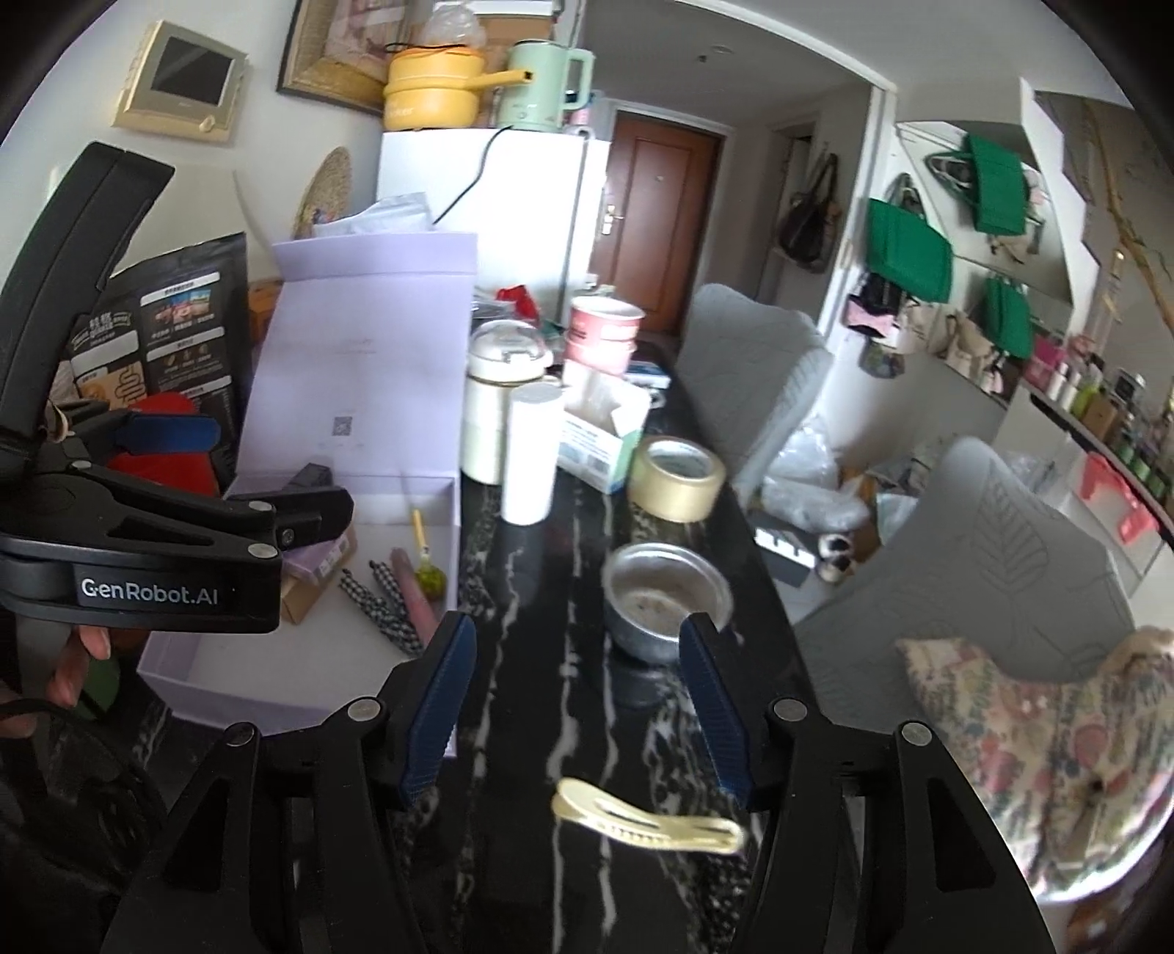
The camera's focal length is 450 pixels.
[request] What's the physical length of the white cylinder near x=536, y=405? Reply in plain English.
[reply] The longest measurement of the white cylinder near x=536, y=405 is around 5.4 inches.
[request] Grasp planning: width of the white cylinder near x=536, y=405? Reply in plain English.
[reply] Side to side, the width of the white cylinder near x=536, y=405 is about 1.8 inches.
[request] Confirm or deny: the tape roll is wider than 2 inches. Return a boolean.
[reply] true
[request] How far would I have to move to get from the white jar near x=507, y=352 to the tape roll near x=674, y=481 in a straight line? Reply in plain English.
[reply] The Euclidean distance from the white jar near x=507, y=352 to the tape roll near x=674, y=481 measures 8.2 inches.
